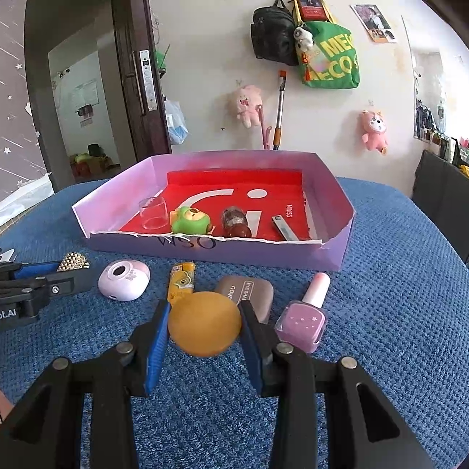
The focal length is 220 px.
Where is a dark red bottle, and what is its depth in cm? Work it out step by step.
Location: (235, 222)
Edge pixels: (222, 225), (247, 221)
Size in pixels = sqrt((247 - 222)^2 + (225 - 221)^2) = 25 px
True size: about 2.8 cm
Depth = focal length * true size / size in pixels = 220 * 2.8 / 25 = 24.6 cm
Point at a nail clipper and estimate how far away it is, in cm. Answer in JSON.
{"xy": [284, 227], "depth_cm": 24.1}
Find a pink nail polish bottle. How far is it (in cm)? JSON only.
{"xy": [306, 318], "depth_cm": 13.8}
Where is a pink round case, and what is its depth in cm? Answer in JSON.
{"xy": [124, 280], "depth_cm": 18.9}
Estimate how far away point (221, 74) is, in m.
0.938
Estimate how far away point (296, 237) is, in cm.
22.6
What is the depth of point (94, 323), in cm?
17.9
